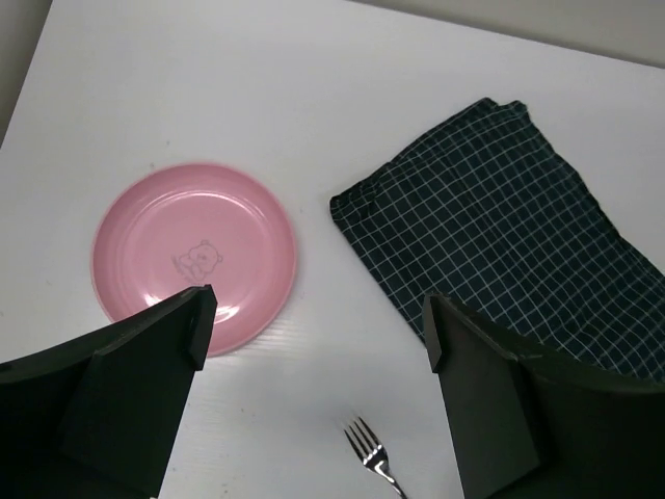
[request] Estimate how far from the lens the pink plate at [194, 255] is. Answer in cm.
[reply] 42.7cm.
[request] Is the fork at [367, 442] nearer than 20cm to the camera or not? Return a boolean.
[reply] False
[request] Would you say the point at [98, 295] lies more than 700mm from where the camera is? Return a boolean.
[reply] False
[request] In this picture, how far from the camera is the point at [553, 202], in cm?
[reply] 50.6cm.
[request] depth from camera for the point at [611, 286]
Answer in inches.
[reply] 19.2in.
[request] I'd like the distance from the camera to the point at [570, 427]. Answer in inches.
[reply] 2.4in.
